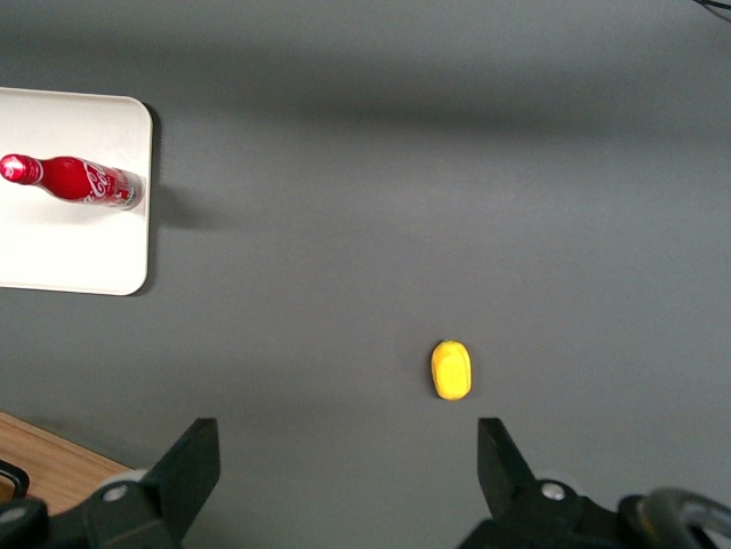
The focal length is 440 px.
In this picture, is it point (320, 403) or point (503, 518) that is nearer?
point (503, 518)

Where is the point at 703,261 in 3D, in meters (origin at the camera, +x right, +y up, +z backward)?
(0.465, 0.019, -0.611)

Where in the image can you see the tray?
(69,253)

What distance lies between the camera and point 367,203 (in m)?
0.600

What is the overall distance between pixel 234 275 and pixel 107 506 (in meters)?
0.533

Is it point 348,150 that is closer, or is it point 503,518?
point 503,518

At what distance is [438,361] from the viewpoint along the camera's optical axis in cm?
58.1

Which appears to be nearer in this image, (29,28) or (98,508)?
(98,508)

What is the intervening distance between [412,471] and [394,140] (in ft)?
1.529

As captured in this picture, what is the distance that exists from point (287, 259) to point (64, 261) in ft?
1.010

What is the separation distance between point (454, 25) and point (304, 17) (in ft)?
0.657

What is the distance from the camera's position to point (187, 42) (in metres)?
0.584

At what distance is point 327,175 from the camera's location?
0.597m

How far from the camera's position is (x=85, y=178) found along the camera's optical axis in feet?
1.583

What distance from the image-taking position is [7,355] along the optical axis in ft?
2.005

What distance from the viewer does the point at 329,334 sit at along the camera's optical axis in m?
0.613

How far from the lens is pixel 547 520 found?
0.279 feet

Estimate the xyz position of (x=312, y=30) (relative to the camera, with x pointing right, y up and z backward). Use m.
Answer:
(-0.078, 0.327, -0.584)

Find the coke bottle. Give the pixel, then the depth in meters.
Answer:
[74,181], 0.471 meters
